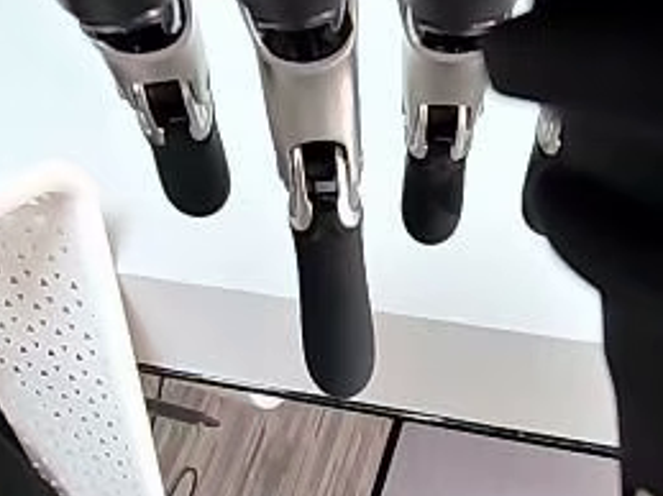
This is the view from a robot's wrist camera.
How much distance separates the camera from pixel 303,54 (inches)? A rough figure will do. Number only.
5
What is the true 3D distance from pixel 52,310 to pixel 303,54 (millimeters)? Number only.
279
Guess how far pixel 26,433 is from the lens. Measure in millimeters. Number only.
421
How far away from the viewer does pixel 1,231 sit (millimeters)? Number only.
359
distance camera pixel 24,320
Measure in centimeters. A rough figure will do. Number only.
38
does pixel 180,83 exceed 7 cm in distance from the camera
Yes.
